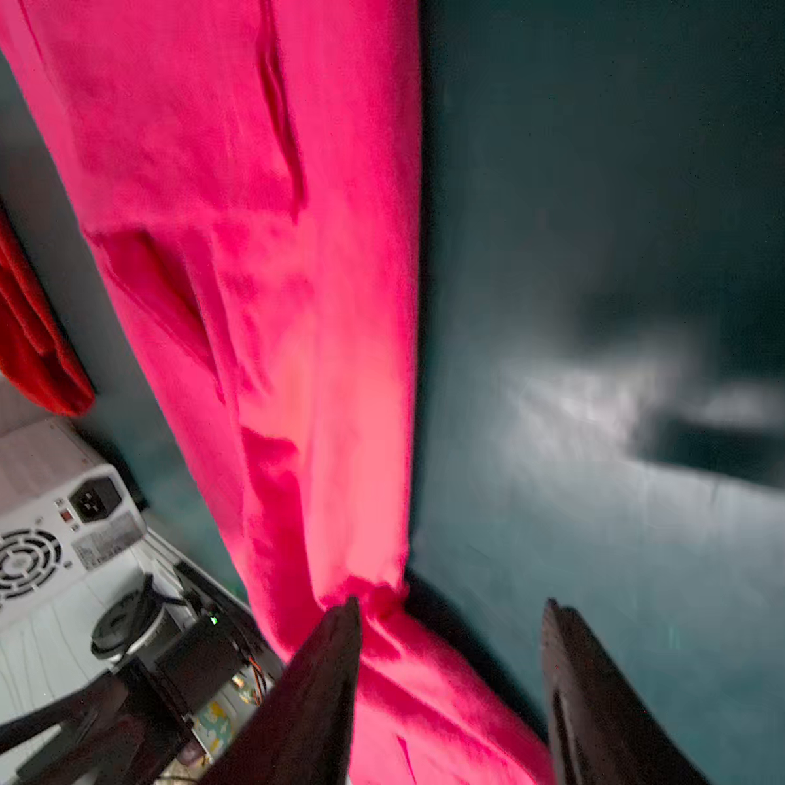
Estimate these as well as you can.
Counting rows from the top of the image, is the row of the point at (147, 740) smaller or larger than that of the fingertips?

Larger

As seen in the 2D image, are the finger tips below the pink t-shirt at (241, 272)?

Yes

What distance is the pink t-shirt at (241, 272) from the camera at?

15.8 cm

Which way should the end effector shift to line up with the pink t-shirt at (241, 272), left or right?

Left

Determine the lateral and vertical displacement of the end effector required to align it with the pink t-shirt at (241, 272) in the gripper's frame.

7.0 cm left, 5.2 cm up

